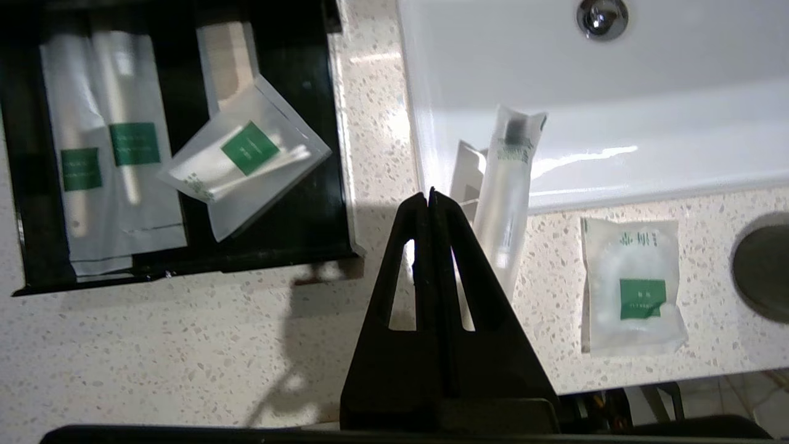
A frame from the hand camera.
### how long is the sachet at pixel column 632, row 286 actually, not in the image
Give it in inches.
3.5 in

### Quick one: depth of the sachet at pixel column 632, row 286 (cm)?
26.4 cm

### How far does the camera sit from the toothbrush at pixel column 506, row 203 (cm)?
27.6 cm

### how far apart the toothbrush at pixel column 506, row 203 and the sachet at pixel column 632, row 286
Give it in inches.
3.9 in

